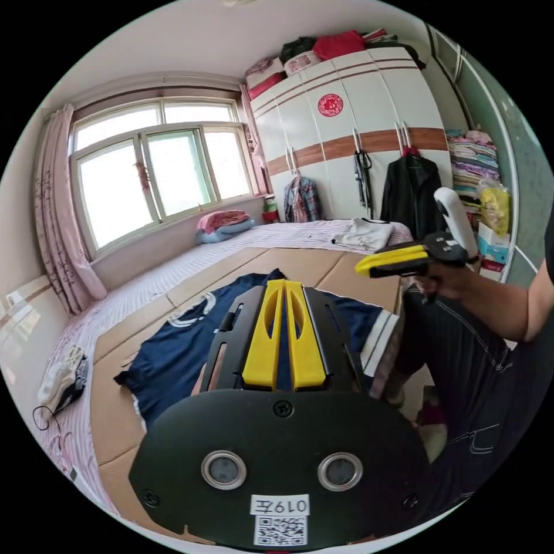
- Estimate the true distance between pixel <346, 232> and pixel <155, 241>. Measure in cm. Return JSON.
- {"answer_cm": 243}
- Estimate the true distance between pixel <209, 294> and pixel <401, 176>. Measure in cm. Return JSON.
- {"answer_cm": 232}
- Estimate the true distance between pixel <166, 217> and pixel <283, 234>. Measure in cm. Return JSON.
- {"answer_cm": 204}
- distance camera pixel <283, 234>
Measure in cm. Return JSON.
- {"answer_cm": 163}
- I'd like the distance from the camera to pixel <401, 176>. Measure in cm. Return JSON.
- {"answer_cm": 142}
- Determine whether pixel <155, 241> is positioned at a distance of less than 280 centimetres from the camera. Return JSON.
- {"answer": true}
